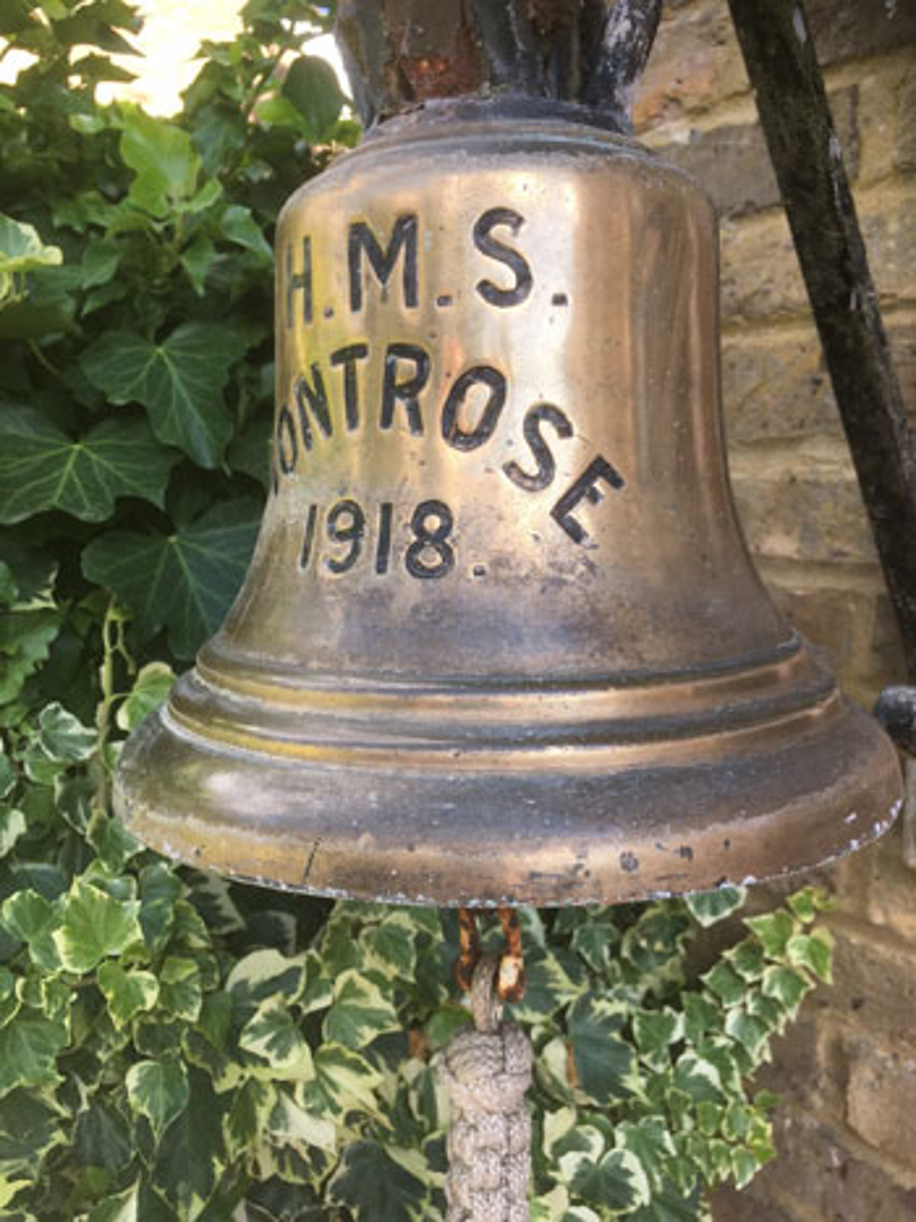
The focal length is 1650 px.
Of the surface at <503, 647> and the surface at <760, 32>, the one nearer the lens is the surface at <503, 647>.
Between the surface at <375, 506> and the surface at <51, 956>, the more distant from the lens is the surface at <51, 956>.
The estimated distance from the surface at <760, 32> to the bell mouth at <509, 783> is 32.4cm.
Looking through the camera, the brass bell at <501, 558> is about 54.9cm away.
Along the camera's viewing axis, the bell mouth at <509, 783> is 50.3cm out.
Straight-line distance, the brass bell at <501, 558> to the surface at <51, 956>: 38.6cm.
